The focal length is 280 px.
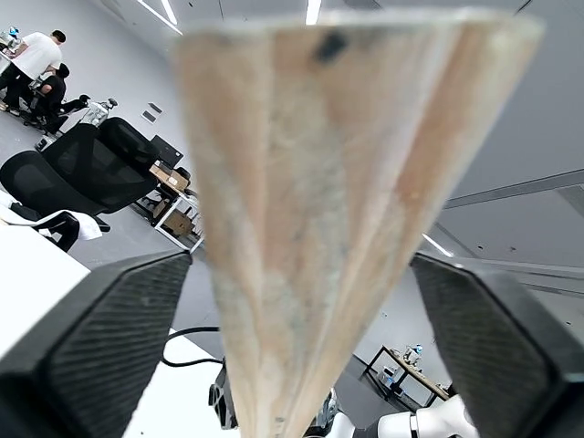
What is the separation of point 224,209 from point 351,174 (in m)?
0.032

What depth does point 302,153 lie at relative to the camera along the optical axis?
0.062m

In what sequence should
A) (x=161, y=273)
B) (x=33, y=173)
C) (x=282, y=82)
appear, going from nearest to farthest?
(x=282, y=82), (x=161, y=273), (x=33, y=173)

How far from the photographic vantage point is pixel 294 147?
0.061 meters

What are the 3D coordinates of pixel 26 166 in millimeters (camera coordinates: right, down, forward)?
(-1173, -313, 1183)

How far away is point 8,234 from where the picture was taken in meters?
0.528

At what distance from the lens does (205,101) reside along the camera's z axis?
0.058 meters

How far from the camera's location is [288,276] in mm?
72

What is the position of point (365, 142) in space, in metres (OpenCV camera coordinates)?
(0.015, -0.022, 0.063)

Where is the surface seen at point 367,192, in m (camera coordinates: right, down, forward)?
(0.017, -0.011, 0.067)

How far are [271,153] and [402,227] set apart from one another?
0.040 metres

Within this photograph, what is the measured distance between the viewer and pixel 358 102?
57 mm

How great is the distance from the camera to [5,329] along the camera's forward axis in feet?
1.165

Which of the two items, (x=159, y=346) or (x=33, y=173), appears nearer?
(x=159, y=346)

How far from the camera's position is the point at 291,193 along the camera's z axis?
2.52 inches

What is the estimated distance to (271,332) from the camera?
8.0 cm

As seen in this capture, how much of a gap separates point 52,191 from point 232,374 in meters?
1.557

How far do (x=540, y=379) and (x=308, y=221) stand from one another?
0.051 metres

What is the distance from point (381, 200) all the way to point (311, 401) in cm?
8.5

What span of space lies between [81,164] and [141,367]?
1.649 metres

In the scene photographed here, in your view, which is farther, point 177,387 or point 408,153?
point 177,387

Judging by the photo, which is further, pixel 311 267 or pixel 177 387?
pixel 177 387

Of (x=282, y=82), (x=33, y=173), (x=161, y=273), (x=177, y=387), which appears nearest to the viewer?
(x=282, y=82)
